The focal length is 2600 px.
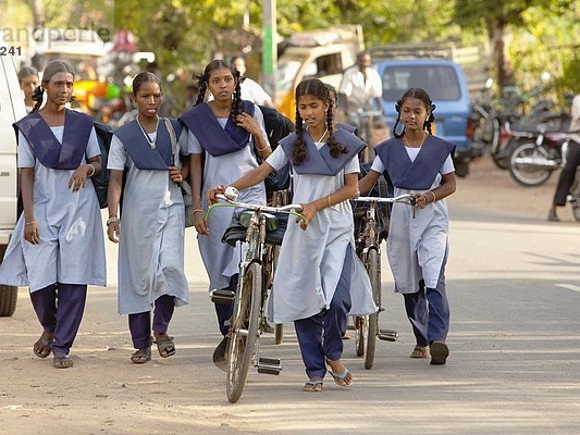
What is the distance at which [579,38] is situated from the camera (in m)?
61.3

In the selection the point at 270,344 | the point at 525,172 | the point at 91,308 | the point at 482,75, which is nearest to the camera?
the point at 270,344

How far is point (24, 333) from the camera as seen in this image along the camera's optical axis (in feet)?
56.3

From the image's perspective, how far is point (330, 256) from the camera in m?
13.1

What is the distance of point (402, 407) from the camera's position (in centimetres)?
1242

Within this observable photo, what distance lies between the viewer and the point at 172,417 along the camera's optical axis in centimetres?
1214

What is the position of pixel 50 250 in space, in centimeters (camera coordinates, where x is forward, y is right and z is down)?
(1476, -136, 19)

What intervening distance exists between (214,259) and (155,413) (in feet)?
8.98

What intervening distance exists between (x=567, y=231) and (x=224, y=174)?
15126mm

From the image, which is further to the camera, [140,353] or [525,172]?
[525,172]

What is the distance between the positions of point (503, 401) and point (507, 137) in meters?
33.1

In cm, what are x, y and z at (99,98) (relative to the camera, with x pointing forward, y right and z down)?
(6091, -446, -279)

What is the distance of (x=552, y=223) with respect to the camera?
31.3 meters

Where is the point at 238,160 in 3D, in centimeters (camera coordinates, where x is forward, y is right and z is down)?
(1481, -29, -33)

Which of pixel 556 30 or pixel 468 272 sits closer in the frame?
pixel 468 272

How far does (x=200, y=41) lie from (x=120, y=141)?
5545 cm

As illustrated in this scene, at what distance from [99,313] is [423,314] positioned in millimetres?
4430

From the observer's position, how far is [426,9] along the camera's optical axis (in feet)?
233

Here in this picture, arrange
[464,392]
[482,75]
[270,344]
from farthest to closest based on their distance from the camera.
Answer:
[482,75] > [270,344] > [464,392]

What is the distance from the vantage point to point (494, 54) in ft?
193

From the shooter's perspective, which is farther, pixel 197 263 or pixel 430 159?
pixel 197 263

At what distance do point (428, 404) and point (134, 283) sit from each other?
280cm

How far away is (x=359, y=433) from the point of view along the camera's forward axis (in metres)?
11.4
